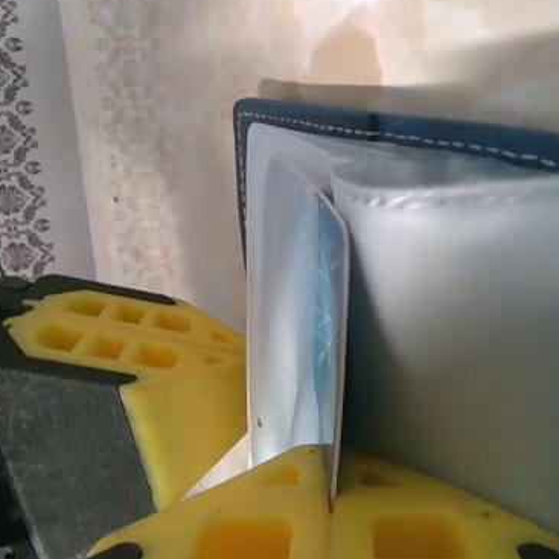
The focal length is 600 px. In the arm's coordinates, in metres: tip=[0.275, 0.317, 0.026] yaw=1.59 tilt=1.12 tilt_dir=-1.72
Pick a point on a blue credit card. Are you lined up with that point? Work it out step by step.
Blue credit card: at (319, 322)
Going straight down, the gripper lands at: (422, 449)
Error right in the picture ≈ -0.010 m
Error up in the picture ≈ 0.022 m
Picture right, in the arm's axes = (cos(yaw), sin(yaw)) = (cos(1.59), sin(1.59)) = (-0.019, 1.000)
Picture up, in the arm's axes = (-sin(yaw), cos(yaw)) = (-1.000, -0.019)
Move = error right × picture right + error up × picture up = -0.010 × (-0.019, 1.000) + 0.022 × (-1.000, -0.019) = (-0.022, -0.010) m
New position = tip + move = (0.275, 0.317) + (-0.022, -0.010) = (0.253, 0.307) m
Length of the move = √((-0.022)² + (-0.010)²) = 0.024 m
Lined up (within 0.02 m)? 0.024 ≥ 0.02, so no
